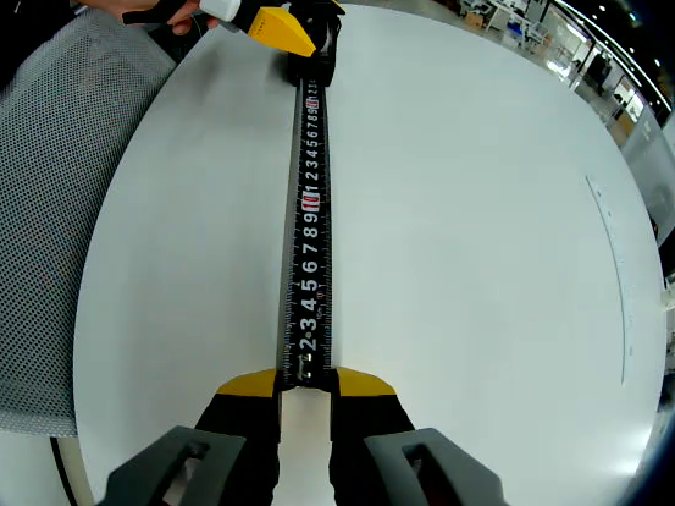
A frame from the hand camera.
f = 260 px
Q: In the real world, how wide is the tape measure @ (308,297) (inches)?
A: 0.8 inches
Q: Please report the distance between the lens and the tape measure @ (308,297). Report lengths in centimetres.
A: 12.1 centimetres
